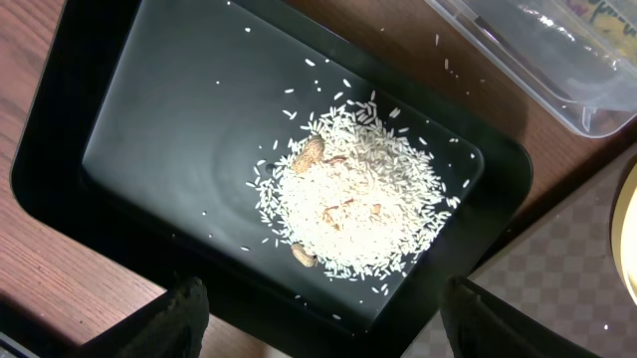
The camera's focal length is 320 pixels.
Measured left/right from the fingertips, the shallow black tray at 58,195 sits 18cm left.
The z-distance from the camera to the shallow black tray at 58,195 is 22cm.
